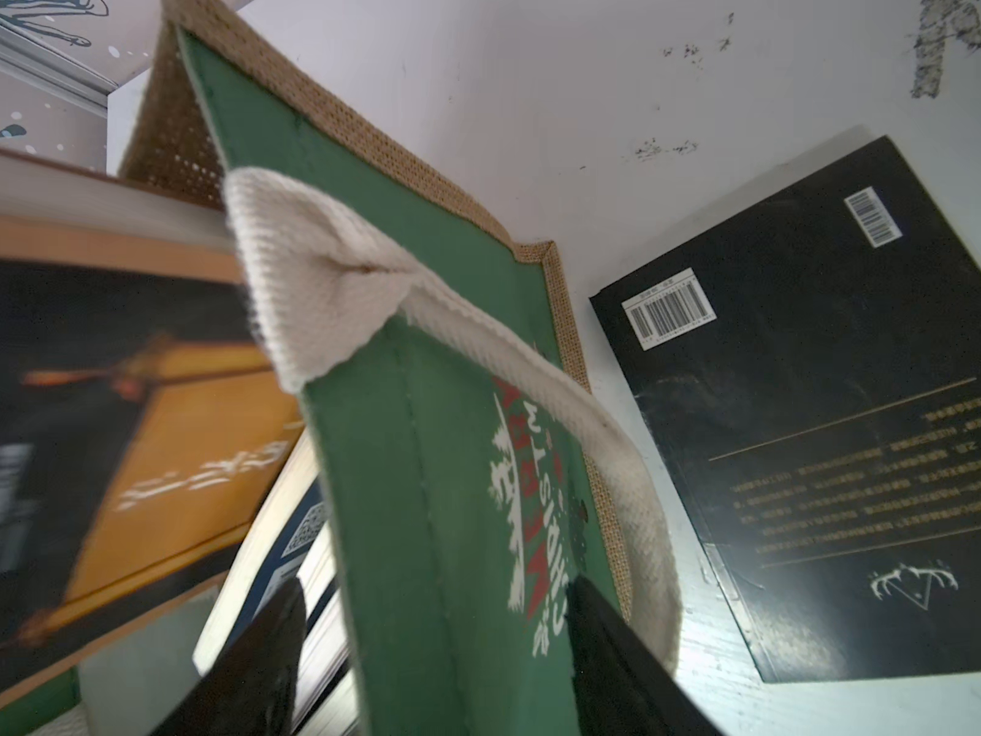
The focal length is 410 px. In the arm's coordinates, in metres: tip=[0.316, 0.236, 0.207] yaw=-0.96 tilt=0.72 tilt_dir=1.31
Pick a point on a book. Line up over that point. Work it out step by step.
Book: at (818, 341)
Where the gripper would land: (439, 599)
Error right in the picture ≈ 0.110 m
Error up in the picture ≈ 0.070 m
Picture right, in the arm's axes = (cos(yaw), sin(yaw)) = (cos(-0.96), sin(-0.96)) = (0.574, -0.819)
Picture up, in the arm's axes = (-sin(yaw), cos(yaw)) = (0.819, 0.574)
Move = error right × picture right + error up × picture up = 0.110 × (0.574, -0.819) + 0.070 × (0.819, 0.574) = (0.120, -0.050) m
Target = tip + move = (0.316, 0.236) + (0.120, -0.050) = (0.436, 0.186) m
Distance to move = √(0.120² + (-0.050)²) = 0.130 m
Already lined up (within 0.02 m)? 0.130 ≥ 0.02, so no
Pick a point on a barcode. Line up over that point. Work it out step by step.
Barcode: at (867, 208)
Where the gripper would land: (439, 599)
Error right in the picture ≈ 0.129 m
Error up in the picture ≈ 0.127 m
Picture right, in the arm's axes = (cos(yaw), sin(yaw)) = (cos(-0.96), sin(-0.96)) = (0.574, -0.819)
Picture up, in the arm's axes = (-sin(yaw), cos(yaw)) = (0.819, 0.574)
Move = error right × picture right + error up × picture up = 0.129 × (0.574, -0.819) + 0.127 × (0.819, 0.574) = (0.178, -0.033) m
Target = tip + move = (0.316, 0.236) + (0.178, -0.033) = (0.494, 0.203) m
Distance to move = √(0.178² + (-0.033)²) = 0.181 m
Already lined up (within 0.02 m)? 0.181 ≥ 0.02, so no
